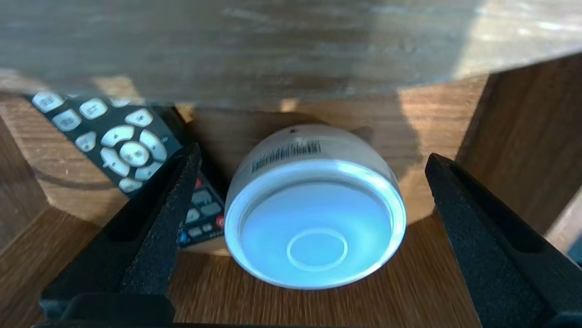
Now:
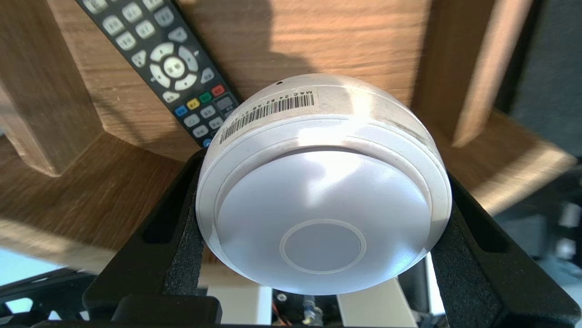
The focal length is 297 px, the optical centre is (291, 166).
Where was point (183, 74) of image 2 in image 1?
[145, 163]
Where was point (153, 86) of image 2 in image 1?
[107, 172]
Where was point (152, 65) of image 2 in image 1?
[104, 150]
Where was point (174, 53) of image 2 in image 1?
[134, 139]
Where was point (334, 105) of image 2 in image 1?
moved
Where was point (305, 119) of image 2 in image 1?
moved
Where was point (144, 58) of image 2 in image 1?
[93, 141]
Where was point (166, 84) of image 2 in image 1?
[123, 172]
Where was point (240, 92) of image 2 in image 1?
[224, 177]
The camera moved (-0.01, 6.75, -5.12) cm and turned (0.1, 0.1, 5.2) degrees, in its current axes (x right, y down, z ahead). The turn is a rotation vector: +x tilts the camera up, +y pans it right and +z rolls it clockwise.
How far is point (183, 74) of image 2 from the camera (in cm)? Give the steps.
In image 1: (145, 163)
Lens distortion: small
Without the rotation = (145, 163) rotated by (-0.1, -0.1, -5.2) degrees = (145, 177)
Disparity in y = 177 - 74 = 103 px
Pixels from centre = 177 - 166 = 11 px
Depth = (focal length * move down - pixels from centre * move ahead) / disparity = (297 * 6.75 - 11 * (-5.12)) / 103 = (2004.75 - (-56.32)) / 103 = 2061.07 / 103 = 20.0 cm
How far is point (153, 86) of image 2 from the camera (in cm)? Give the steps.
In image 1: (107, 172)
Lens distortion: small
Without the rotation = (107, 172) rotated by (-0.1, -0.1, -5.2) degrees = (108, 189)
Disparity in y = 189 - 86 = 103 px
Pixels from centre = 189 - 166 = 23 px
Depth = (focal length * move down - pixels from centre * move ahead) / disparity = (297 * 6.75 - 23 * (-5.12)) / 103 = (2004.75 - (-117.76)) / 103 = 2122.51 / 103 = 20.6 cm
